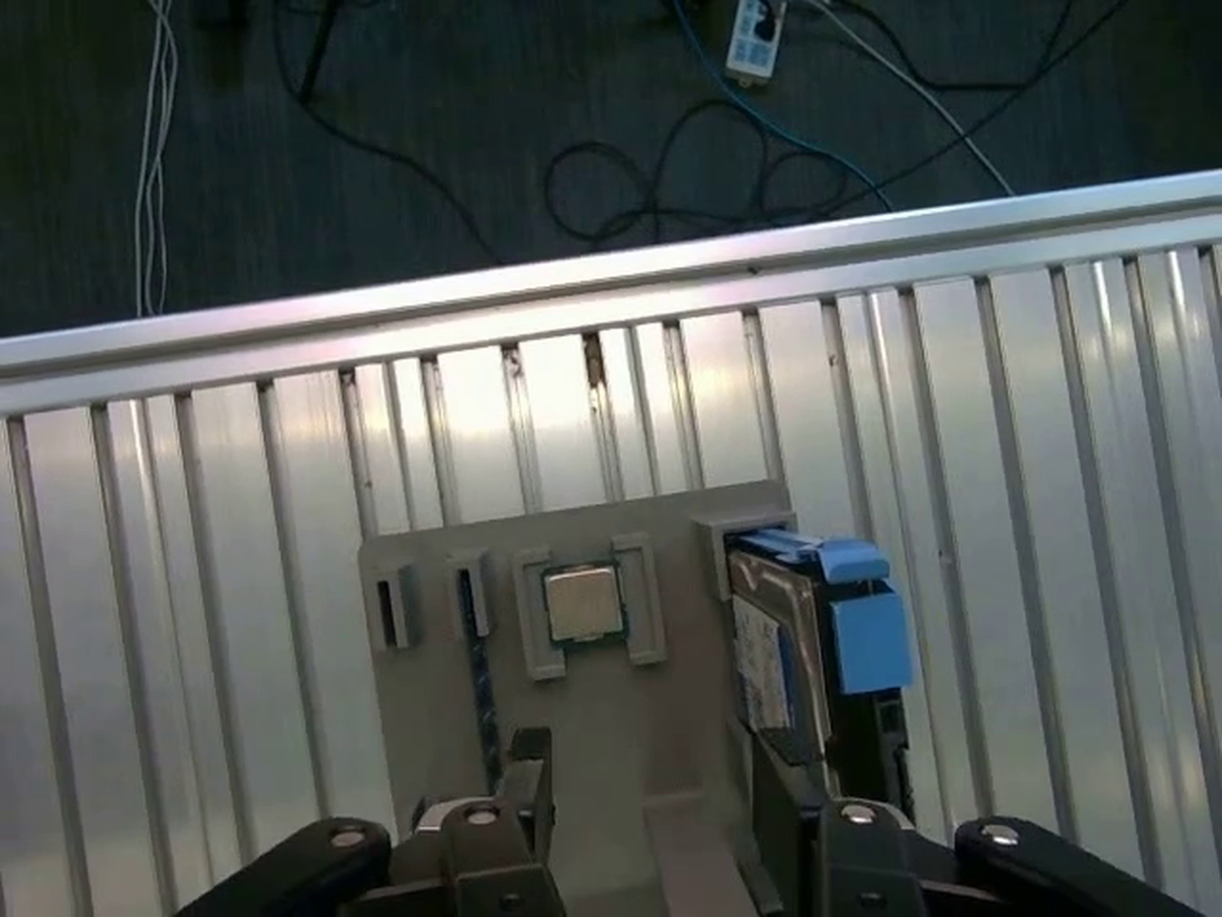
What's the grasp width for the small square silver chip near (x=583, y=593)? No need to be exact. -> ~0.03 m
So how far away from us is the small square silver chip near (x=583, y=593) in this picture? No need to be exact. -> ~0.35 m
